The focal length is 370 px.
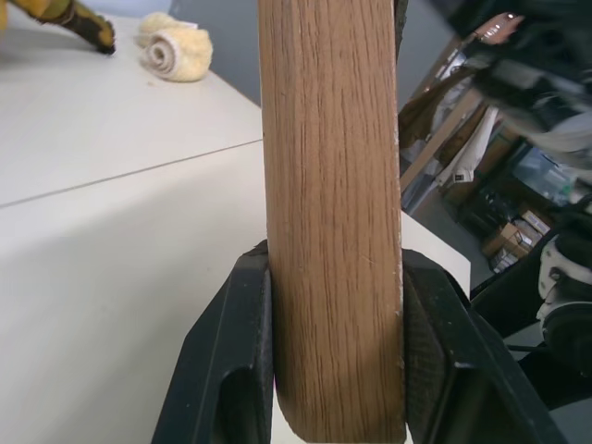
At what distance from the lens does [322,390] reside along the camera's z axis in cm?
7.4

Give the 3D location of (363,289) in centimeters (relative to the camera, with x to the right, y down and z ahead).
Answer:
(1.4, 1.3, 7.3)

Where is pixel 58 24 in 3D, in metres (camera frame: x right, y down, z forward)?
(-0.281, -0.236, 0.426)

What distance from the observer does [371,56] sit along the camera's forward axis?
0.256ft

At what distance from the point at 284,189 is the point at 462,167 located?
4.344ft

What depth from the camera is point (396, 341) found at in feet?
0.240

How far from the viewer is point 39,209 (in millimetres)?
257

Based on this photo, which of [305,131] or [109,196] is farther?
[109,196]

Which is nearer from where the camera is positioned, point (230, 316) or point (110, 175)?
point (230, 316)

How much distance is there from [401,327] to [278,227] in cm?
3.3

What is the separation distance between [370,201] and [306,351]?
0.033 metres

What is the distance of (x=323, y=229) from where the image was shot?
0.074 metres

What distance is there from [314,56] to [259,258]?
47mm

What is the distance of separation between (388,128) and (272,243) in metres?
0.036

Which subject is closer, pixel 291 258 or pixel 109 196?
pixel 291 258

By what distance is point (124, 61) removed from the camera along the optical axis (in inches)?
20.72

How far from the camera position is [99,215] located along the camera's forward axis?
0.924ft

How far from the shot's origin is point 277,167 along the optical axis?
0.264 feet

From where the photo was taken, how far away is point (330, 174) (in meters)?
0.076

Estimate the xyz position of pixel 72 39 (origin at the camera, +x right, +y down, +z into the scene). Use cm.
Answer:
(-30.7, -25.4, 49.4)

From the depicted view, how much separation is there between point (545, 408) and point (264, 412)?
0.147ft
